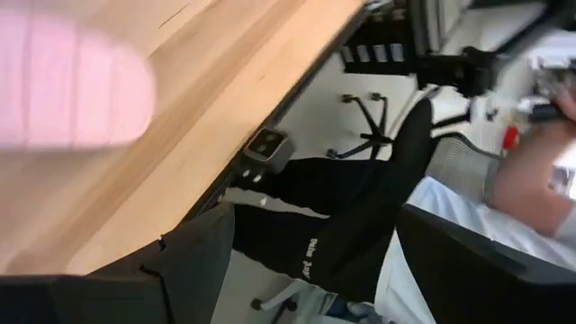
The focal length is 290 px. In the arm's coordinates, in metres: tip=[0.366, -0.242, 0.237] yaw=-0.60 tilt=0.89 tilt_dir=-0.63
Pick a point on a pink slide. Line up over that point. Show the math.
Pink slide: at (78, 82)
Going straight down, the gripper lands at: (117, 136)
Offset right in the image ≈ -0.017 m
Offset up in the image ≈ 0.041 m
Image right, in the arm's axes = (cos(yaw), sin(yaw)) = (cos(-0.60), sin(-0.60)) = (0.825, -0.565)
Image up, in the arm's axes = (-sin(yaw), cos(yaw)) = (0.565, 0.825)
Move = offset right × image right + offset up × image up = -0.017 × (0.825, -0.565) + 0.041 × (0.565, 0.825) = (0.009, 0.043) m
Goal = tip + move = (0.366, -0.242) + (0.009, 0.043) = (0.375, -0.199) m
Distance to move = √(0.009² + 0.043²) = 0.044 m
Lined up already (within 0.02 m)? 0.044 ≥ 0.02, so no
